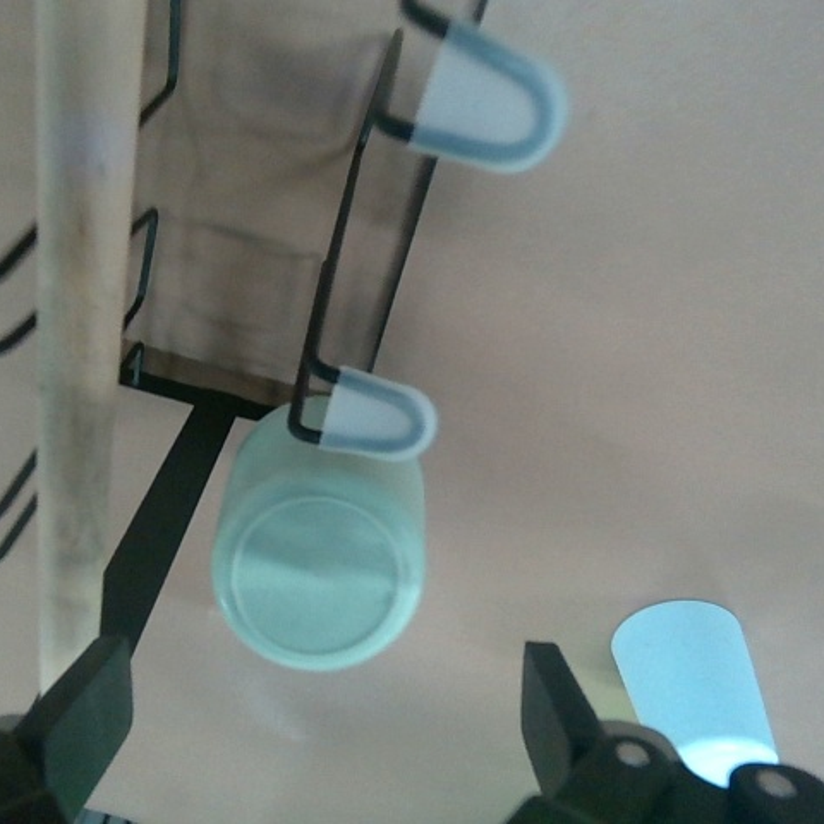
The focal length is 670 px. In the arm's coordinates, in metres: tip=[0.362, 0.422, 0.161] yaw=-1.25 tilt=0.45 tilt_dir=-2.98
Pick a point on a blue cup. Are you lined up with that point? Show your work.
Blue cup: at (318, 545)
Where the gripper would land: (353, 520)
Offset right in the picture: about -0.011 m
Offset up in the picture: about -0.008 m
Picture right, in the arm's axes = (cos(yaw), sin(yaw)) = (cos(-1.25), sin(-1.25)) = (0.315, -0.949)
Picture up, in the arm's axes = (-sin(yaw), cos(yaw)) = (0.949, 0.315)
Move = offset right * picture right + offset up * picture up = -0.011 * (0.315, -0.949) + (-0.008) * (0.949, 0.315) = (-0.011, 0.008) m
New position = tip + move = (0.362, 0.422) + (-0.011, 0.008) = (0.351, 0.430) m
Length of the move = sqrt((-0.011)^2 + 0.008^2) = 0.014 m
Lined up (within 0.02 m)? 0.014 < 0.02, so yes
